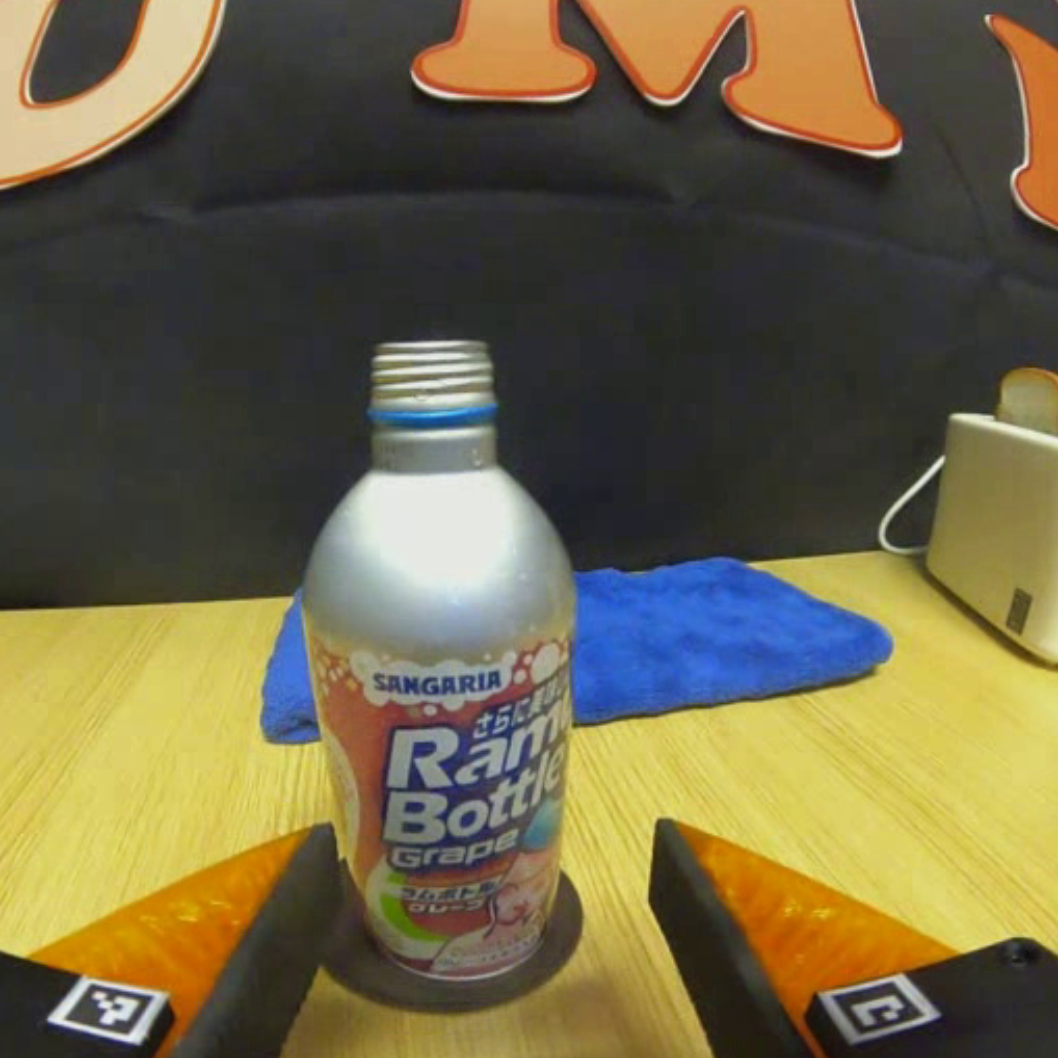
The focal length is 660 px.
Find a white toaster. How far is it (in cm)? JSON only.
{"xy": [1048, 487], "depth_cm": 32.4}
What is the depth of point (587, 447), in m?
0.442
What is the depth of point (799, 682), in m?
0.317
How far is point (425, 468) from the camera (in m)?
0.126
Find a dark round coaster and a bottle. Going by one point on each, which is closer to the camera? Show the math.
Dark round coaster: at (364, 971), depth ≈ 15.7 cm
Bottle: at (439, 570), depth ≈ 11.8 cm
Compare the depths: 11.8 < 15.7
Closer: bottle
